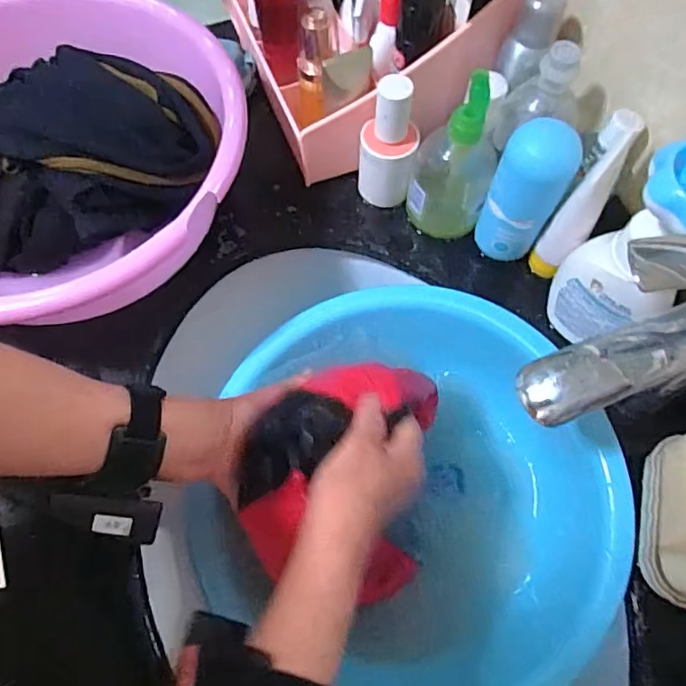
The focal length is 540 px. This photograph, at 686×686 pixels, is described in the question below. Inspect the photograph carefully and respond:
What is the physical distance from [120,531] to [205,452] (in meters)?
0.07

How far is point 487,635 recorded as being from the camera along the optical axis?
0.41m

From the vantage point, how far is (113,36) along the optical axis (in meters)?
0.49

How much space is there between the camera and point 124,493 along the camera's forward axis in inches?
14.17

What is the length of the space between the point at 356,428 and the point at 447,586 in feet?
0.63

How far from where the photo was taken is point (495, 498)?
1.606 feet

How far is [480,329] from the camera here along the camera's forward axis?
0.49 m

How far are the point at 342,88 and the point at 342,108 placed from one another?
17mm

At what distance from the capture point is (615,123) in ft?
1.32

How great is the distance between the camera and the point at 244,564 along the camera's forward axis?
425mm

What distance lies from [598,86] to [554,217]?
117 millimetres

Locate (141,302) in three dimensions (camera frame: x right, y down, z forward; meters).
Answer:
(-0.174, -0.035, 0.467)

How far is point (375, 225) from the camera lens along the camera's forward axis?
0.51 meters

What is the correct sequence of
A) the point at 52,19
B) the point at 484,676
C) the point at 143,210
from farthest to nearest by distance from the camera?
1. the point at 52,19
2. the point at 143,210
3. the point at 484,676

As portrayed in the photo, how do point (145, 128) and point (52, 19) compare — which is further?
point (52, 19)

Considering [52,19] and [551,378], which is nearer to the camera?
[551,378]

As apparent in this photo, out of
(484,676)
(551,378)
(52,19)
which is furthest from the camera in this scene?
(52,19)

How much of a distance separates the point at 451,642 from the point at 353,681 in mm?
81

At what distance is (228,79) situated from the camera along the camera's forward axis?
1.422ft

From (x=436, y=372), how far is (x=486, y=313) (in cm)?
8.1

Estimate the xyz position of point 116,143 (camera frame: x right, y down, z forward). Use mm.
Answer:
(-173, -153, 415)

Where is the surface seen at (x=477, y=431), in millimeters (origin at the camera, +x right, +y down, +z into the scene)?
(128, 85, 515)
